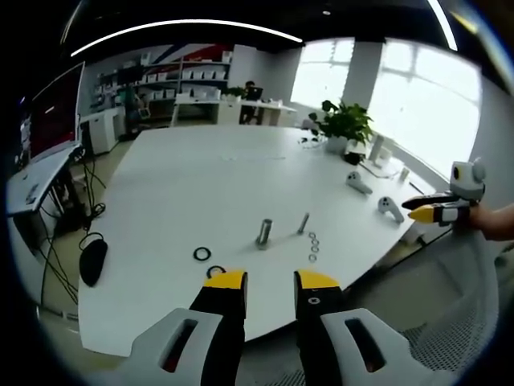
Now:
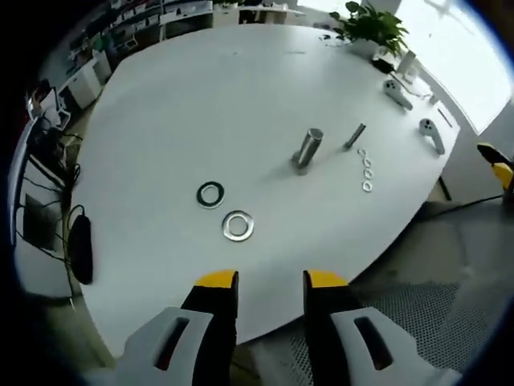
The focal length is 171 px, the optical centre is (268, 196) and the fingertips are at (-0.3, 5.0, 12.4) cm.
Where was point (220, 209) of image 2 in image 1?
[207, 263]
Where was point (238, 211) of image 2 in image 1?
[218, 266]
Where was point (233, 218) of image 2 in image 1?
[214, 270]
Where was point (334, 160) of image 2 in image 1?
[289, 241]
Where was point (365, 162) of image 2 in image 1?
[314, 241]
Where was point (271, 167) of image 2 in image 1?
[242, 243]
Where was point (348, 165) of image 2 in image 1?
[300, 244]
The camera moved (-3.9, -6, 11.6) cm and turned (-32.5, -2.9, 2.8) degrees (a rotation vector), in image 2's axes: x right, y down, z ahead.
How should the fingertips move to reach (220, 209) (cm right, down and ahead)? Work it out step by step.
Same point in image 1: (207, 263)
Lens distortion: too large to triangulate
Depth ≈ 19.9 cm
Right of the camera ≈ -5.8 cm
Down from the camera ≈ 1.5 cm
From the fingertips = (right, down, depth) - fingertips = (-5.8, 1.5, 19.9) - (-0.3, 5.0, 12.4) = (-5.5, -3.5, 7.5) cm
Would closing now pinch that exact spot? no
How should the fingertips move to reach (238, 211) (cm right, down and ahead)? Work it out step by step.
Same point in image 1: (218, 266)
Lens distortion: too large to triangulate
Depth ≈ 20.0 cm
Right of the camera = (x - centre x) × depth / focal length = (238 - 268) × 20.0 / 171 = -3.5 cm
Down from the camera = (y - centre y) × depth / focal length = (211 - 196) × 20.0 / 171 = 1.8 cm
From the fingertips = (right, down, depth) - fingertips = (-3.5, 1.8, 20.0) - (-0.3, 5.0, 12.4) = (-3.2, -3.2, 7.6) cm
Would closing now pinch that exact spot? no
